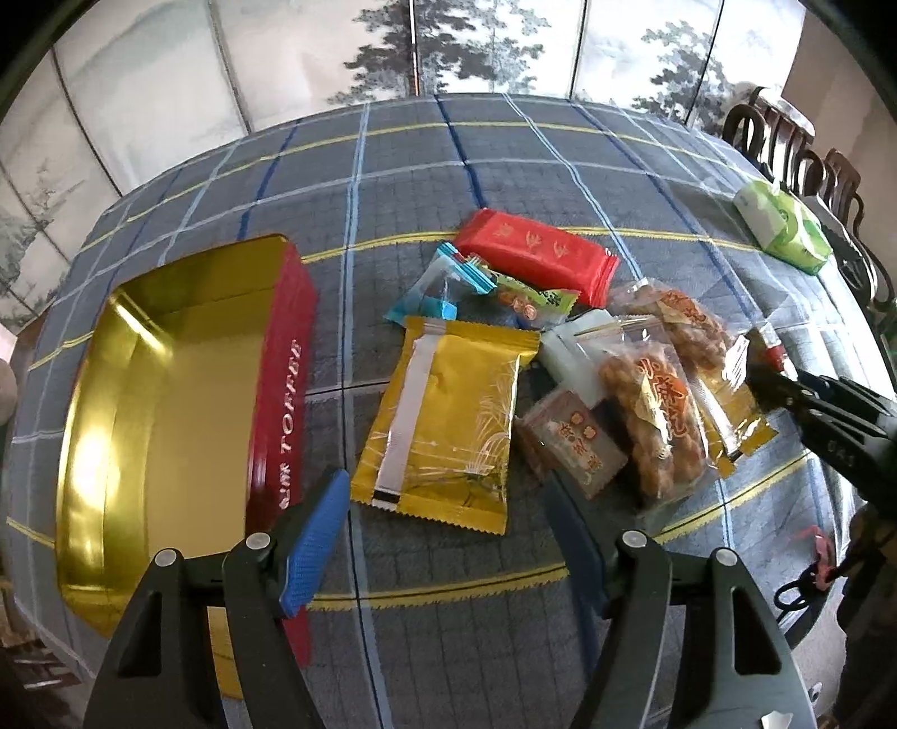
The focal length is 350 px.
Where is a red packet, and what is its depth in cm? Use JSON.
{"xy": [533, 261], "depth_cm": 19.9}
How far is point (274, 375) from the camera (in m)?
0.142
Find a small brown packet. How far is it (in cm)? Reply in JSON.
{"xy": [572, 443], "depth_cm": 14.4}
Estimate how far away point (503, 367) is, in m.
0.162
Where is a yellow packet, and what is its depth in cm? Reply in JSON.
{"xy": [449, 415], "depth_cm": 15.7}
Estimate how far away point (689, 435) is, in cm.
13.0
